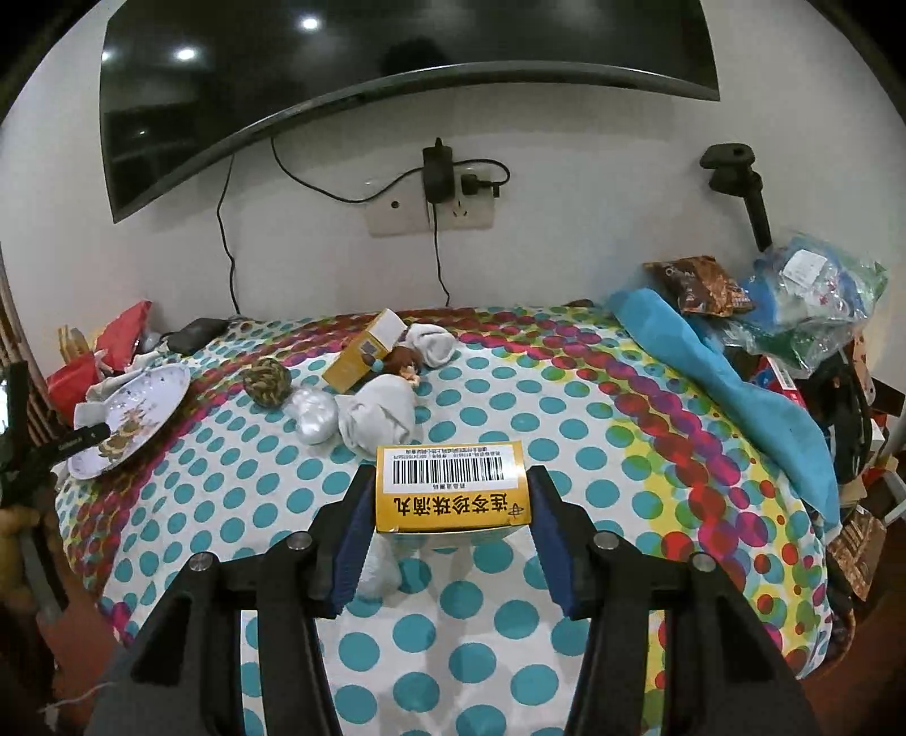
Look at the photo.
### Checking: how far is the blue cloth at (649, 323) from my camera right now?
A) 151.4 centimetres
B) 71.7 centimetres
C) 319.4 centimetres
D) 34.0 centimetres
D

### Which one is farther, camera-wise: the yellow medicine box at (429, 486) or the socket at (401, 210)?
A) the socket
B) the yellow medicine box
A

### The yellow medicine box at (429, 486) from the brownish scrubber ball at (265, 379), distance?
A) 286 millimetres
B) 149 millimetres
A

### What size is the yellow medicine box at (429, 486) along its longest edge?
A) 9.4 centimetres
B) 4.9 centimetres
B

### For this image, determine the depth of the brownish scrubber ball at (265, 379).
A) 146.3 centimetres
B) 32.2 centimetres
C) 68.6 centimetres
B

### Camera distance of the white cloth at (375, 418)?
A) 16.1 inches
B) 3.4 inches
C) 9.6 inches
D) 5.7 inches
C

